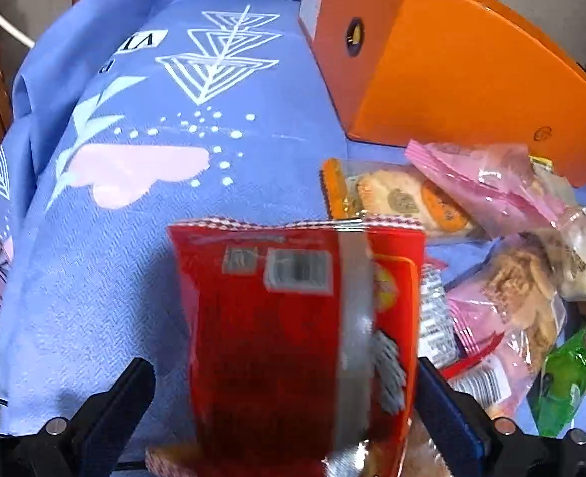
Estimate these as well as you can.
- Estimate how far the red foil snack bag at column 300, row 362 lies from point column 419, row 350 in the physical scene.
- Just about 2.3 inches.
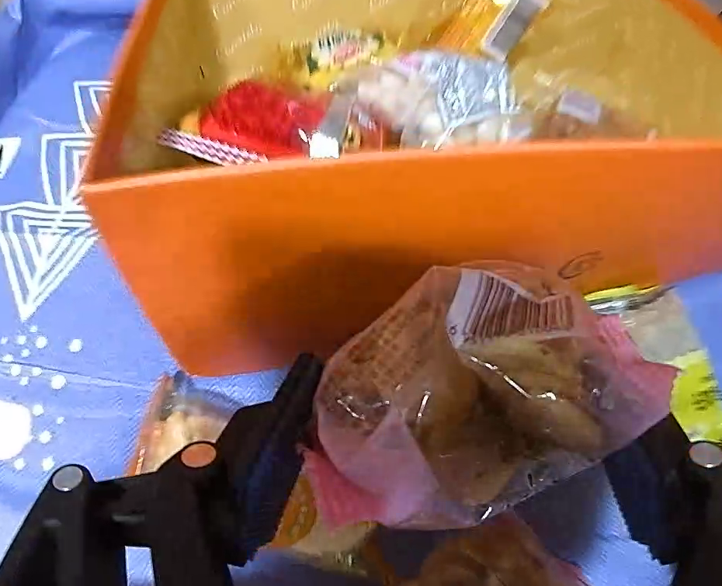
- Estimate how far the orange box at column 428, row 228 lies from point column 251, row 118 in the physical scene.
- Just about 3.5 inches.
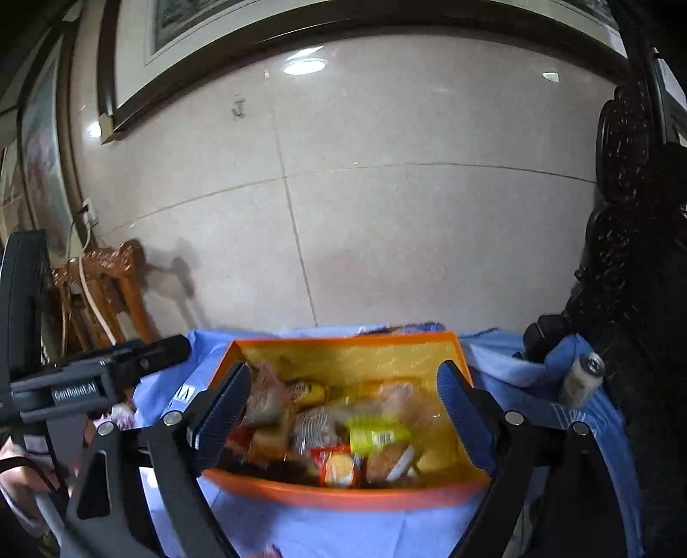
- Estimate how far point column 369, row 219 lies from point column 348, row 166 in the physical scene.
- Just about 3.3 inches.
